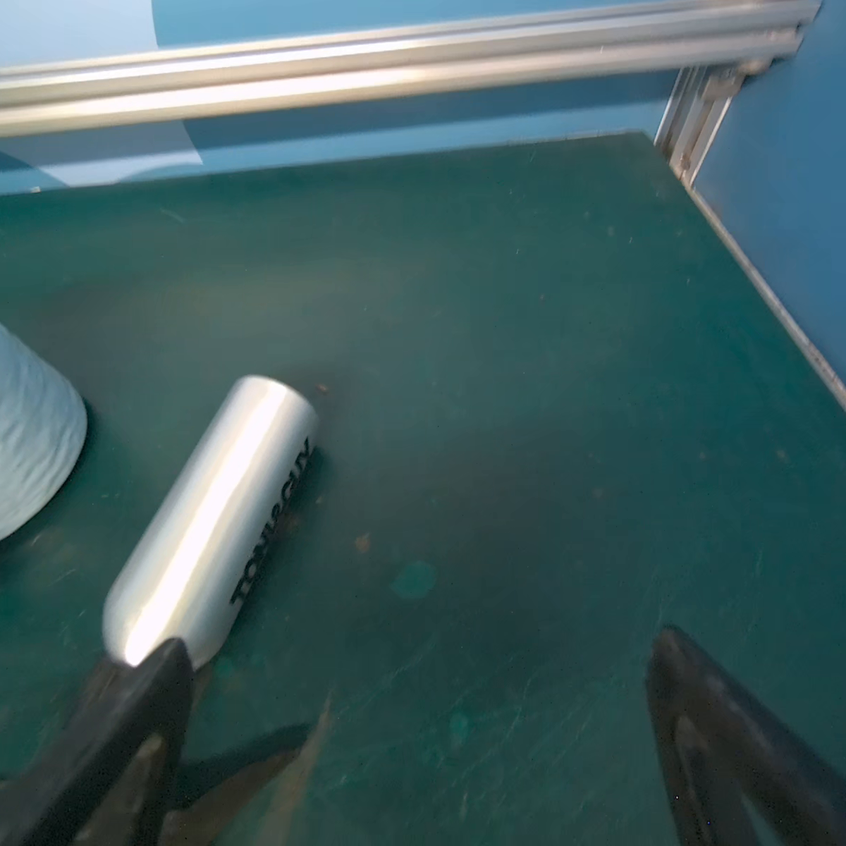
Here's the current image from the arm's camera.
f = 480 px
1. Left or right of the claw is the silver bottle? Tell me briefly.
Confirmed: left.
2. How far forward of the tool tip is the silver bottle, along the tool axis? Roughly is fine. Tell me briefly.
About 9 cm.
